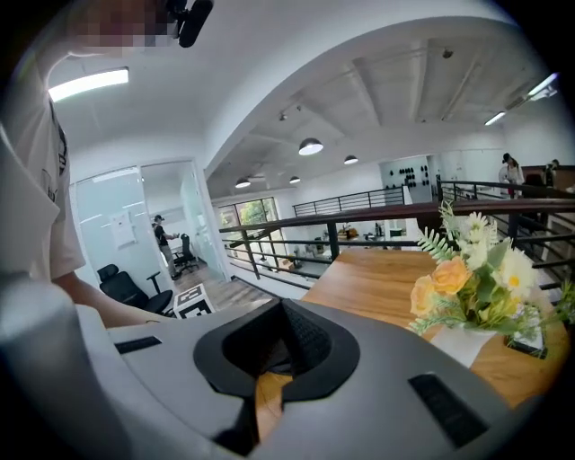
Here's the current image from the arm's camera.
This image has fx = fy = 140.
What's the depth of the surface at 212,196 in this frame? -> 183.4 inches
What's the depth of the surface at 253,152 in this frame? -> 180.1 inches
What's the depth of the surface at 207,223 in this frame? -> 85.6 inches
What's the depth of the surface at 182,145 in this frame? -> 71.1 inches
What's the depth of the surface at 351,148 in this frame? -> 201.0 inches
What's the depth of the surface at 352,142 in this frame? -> 195.7 inches
